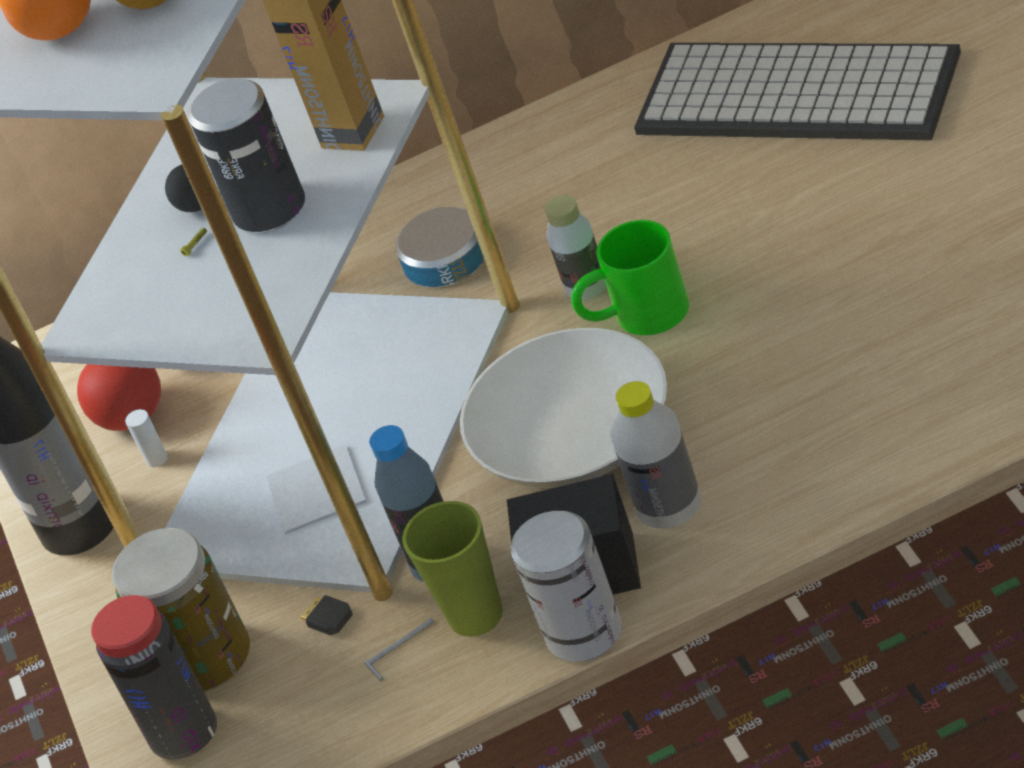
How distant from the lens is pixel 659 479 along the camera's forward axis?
94.50 inches

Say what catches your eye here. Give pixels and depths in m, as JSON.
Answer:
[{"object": "can", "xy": [566, 586], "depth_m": 2.292}, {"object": "cup", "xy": [455, 565], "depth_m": 2.337}]

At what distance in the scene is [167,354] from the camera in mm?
2335

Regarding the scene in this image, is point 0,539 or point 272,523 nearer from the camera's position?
point 272,523

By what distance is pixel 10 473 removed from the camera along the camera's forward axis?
8.337 feet

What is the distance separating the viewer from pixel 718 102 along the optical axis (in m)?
2.803

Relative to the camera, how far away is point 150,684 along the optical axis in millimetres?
2325

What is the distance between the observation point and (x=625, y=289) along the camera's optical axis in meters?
2.582

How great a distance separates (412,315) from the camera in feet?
8.891

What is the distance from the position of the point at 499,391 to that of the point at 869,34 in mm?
577

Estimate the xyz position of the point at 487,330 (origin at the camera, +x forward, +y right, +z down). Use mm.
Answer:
(2668, -23, -50)

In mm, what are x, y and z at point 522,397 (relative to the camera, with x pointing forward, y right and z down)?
(2583, 10, 12)

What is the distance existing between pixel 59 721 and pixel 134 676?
1319 mm

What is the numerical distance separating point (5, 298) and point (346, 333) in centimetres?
46.8

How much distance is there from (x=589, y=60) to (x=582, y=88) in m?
0.133

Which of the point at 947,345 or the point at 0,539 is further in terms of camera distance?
the point at 0,539

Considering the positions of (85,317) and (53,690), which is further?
(53,690)

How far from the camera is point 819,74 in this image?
9.167 feet
